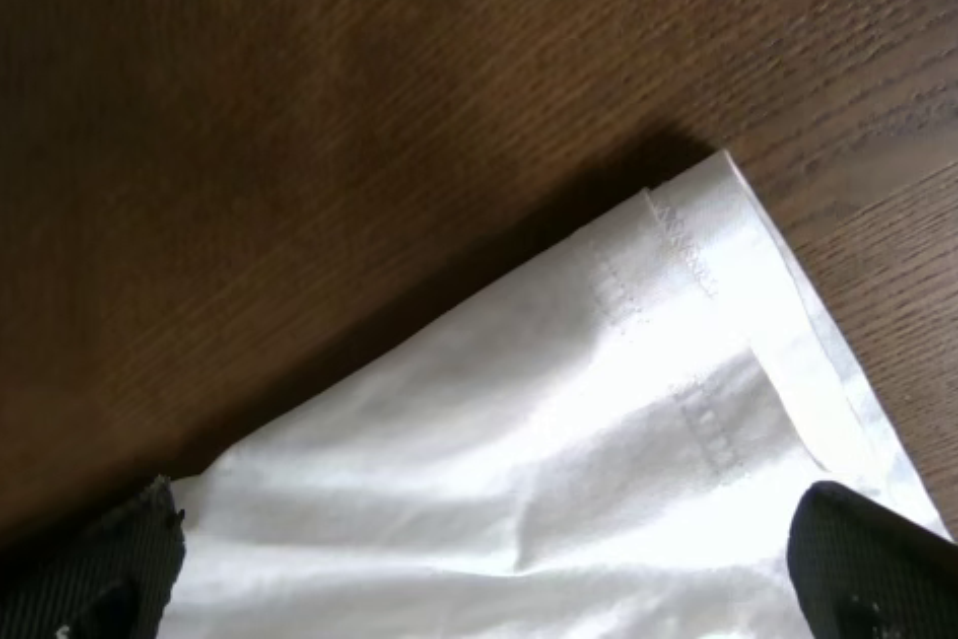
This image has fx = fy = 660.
Tell me if the tool tip is pointed at the white cloth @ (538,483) with no more than 0.026 m of miss.
1) Yes 2) No

2)

How far forward along the gripper's pointing direction does the white cloth sit relative to the gripper's fingertips? A rough figure will do.

0.06 m

